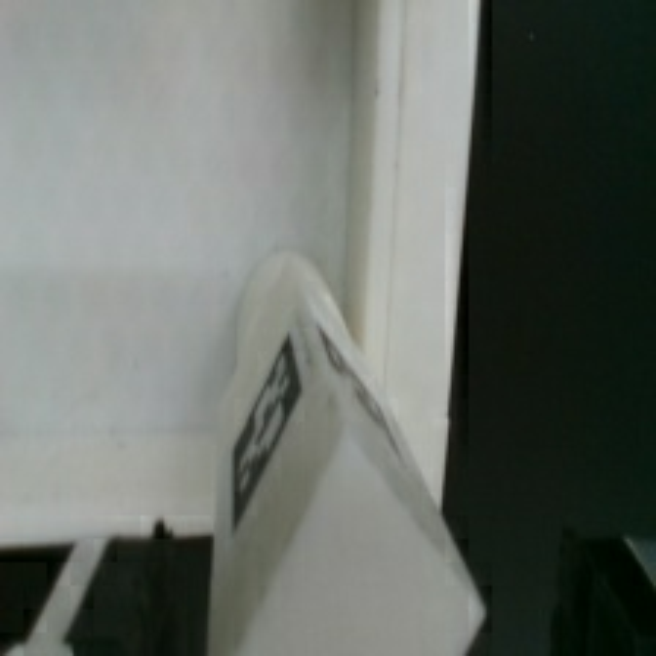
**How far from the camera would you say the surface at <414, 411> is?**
Close to 13.8 cm.

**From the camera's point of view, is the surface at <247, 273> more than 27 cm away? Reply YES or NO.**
NO

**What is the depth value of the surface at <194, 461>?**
13.8 cm or so.

